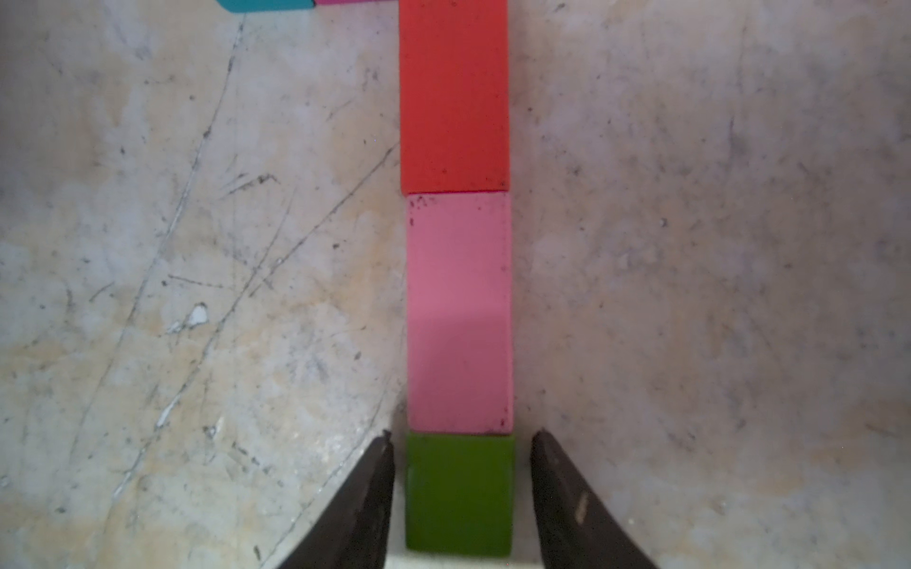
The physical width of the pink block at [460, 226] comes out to 1.1in.
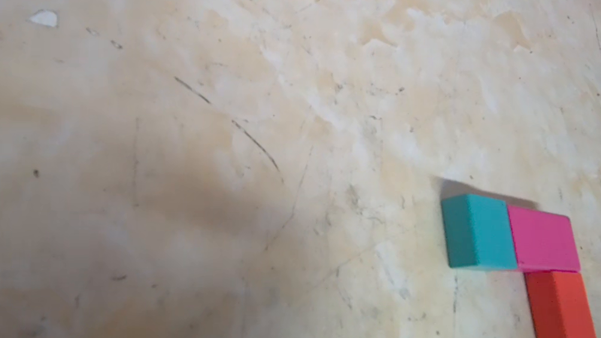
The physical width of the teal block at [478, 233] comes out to 1.2in.
